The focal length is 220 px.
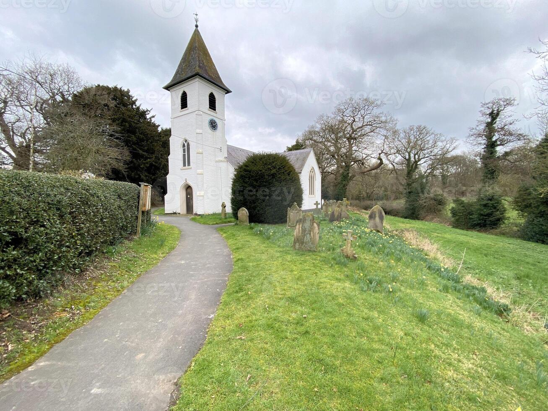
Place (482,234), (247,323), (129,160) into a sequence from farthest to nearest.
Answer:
(129,160) → (482,234) → (247,323)

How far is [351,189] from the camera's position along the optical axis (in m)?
31.6

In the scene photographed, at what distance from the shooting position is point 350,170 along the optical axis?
2995 centimetres

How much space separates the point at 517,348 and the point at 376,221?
26.1 ft

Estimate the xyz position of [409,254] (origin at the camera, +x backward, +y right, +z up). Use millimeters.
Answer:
(-6988, 4347, -1576)

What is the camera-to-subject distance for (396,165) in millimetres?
29000

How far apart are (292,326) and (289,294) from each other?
96 cm

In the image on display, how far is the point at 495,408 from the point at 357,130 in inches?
1133

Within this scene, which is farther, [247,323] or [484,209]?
[484,209]

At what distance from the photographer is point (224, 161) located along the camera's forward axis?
794 inches

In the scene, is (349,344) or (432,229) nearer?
(349,344)

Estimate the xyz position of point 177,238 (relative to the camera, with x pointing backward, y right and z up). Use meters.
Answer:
(-9.66, -4.29, -1.46)

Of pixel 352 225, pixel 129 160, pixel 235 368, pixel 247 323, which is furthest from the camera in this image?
pixel 129 160

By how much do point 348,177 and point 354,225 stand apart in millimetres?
18507

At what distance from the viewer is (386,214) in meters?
28.1

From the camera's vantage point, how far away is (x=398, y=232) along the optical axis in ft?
39.8

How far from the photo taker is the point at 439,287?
509 cm

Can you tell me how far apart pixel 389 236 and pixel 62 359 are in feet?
37.0

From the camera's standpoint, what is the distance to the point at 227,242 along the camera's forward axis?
8984 millimetres

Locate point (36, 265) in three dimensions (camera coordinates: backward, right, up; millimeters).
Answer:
(-3553, -3867, -979)

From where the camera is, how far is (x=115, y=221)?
21.6ft

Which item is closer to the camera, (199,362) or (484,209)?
(199,362)

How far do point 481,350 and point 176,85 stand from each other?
24.2 meters
